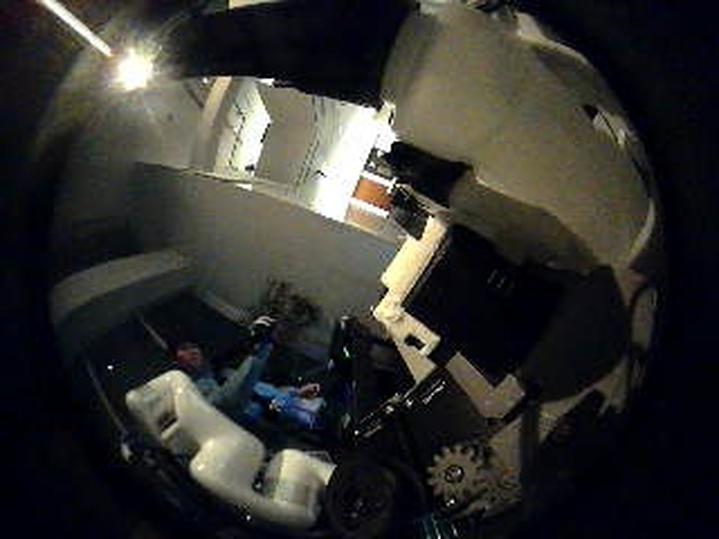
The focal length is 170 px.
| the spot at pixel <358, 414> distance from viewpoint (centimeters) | 40 |
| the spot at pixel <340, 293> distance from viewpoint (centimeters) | 200 |
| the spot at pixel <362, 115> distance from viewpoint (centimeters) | 428 |
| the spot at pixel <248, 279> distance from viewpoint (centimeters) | 208 |
